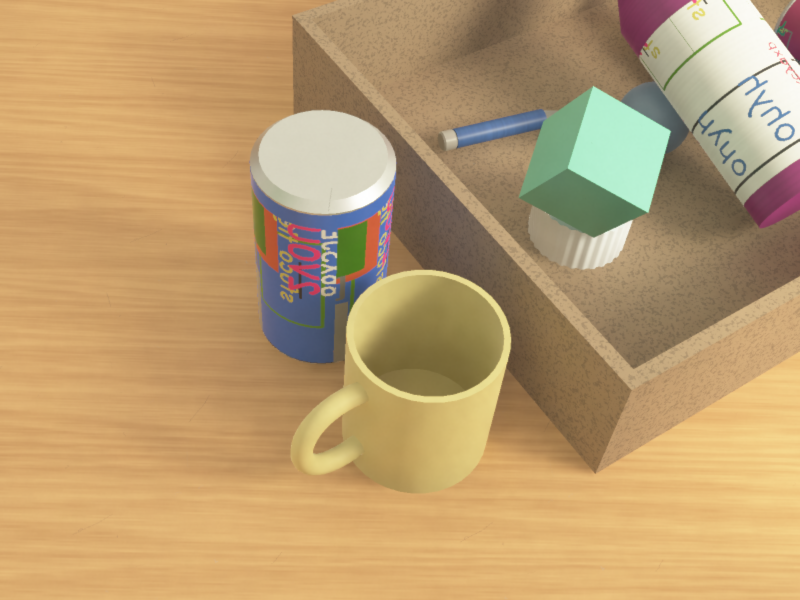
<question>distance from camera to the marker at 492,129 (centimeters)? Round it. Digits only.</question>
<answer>65</answer>
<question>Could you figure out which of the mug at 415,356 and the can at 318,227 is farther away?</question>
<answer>mug</answer>
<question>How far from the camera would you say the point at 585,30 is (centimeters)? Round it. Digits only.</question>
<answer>74</answer>
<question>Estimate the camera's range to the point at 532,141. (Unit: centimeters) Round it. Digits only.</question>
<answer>66</answer>
